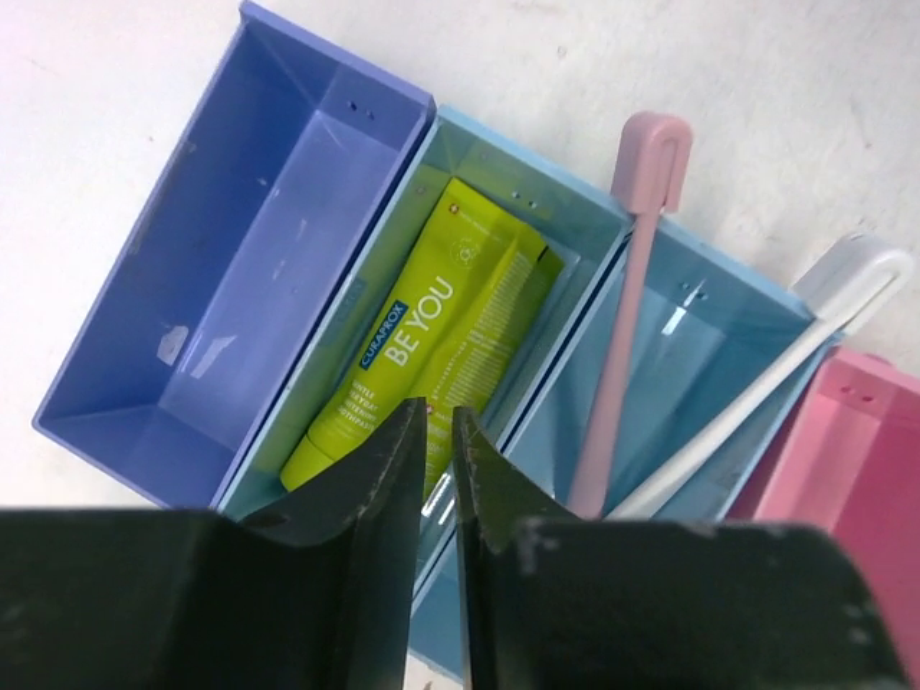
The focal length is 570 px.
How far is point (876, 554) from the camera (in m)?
0.223
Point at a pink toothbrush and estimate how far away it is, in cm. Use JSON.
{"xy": [653, 157], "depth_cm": 15.9}
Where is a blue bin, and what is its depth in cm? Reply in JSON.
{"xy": [298, 144], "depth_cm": 25.6}
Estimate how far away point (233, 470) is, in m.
0.192
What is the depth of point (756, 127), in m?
0.249
